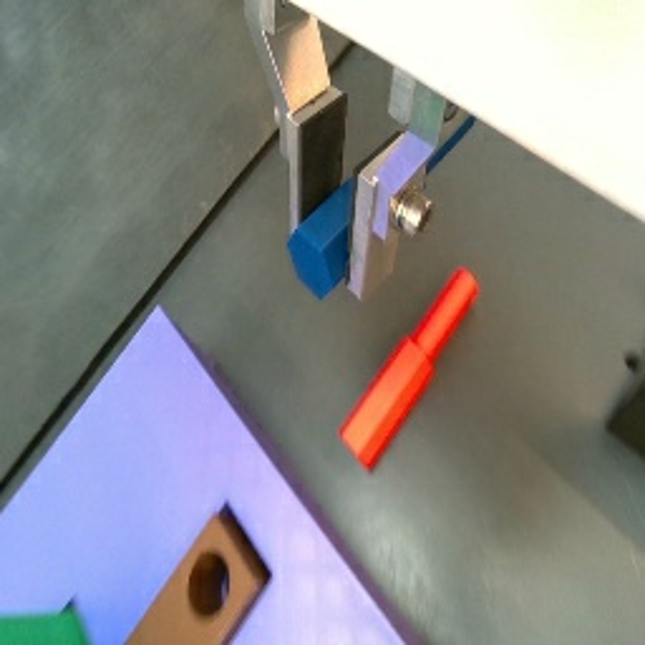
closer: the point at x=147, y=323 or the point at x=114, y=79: The point at x=147, y=323
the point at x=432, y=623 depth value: 18.5 centimetres
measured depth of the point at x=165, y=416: 20.2 centimetres
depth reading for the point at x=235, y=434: 18.8 centimetres
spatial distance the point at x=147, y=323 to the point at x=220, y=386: 5.4 centimetres
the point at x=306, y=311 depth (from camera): 26.5 centimetres
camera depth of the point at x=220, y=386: 21.3 centimetres
